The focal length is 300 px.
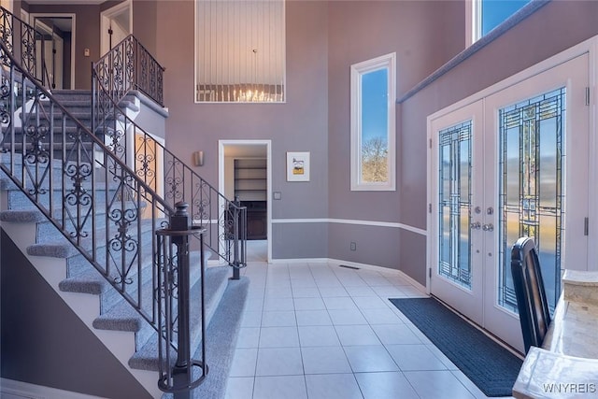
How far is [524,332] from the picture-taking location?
1.01 metres

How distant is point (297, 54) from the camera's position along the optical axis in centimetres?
527

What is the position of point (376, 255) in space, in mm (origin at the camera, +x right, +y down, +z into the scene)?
(1243, 904, 4832)

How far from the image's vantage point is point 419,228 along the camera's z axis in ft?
13.1

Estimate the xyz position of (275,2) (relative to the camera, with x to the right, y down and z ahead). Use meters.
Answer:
(-0.42, -3.50, 5.32)

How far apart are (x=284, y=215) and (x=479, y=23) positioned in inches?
147

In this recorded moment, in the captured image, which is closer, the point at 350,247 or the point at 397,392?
the point at 397,392

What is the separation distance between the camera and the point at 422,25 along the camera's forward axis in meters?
4.47

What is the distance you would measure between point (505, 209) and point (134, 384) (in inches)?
118

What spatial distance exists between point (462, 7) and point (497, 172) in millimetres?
2601

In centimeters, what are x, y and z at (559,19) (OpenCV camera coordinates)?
(170, -118, 195)

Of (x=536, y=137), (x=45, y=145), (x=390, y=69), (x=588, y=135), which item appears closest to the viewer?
(x=588, y=135)

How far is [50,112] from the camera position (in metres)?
1.91

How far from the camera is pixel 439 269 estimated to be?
3.55 meters

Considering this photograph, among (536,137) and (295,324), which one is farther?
(295,324)

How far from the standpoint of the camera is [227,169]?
26.8 ft

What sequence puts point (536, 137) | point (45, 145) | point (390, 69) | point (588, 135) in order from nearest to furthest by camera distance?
point (588, 135)
point (536, 137)
point (45, 145)
point (390, 69)

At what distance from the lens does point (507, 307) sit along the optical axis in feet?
8.12

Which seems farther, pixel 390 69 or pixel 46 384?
pixel 390 69

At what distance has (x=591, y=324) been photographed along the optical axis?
3.37 feet

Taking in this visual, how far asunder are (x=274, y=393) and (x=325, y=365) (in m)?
0.47

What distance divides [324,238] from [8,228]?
4193 mm

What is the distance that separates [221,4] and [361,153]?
12.0 ft
